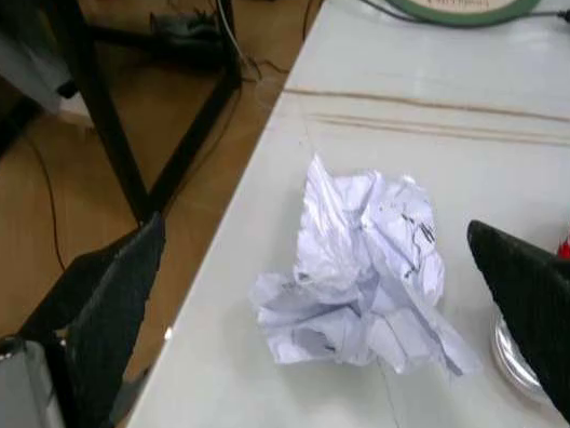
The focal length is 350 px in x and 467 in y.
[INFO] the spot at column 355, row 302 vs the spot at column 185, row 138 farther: the spot at column 185, row 138
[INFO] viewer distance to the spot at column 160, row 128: 159.7 centimetres
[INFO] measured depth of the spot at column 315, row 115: 34.6 centimetres
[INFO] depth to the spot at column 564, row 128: 31.5 centimetres
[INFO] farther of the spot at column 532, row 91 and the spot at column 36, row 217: the spot at column 36, row 217
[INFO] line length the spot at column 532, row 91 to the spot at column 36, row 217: 160.1 centimetres
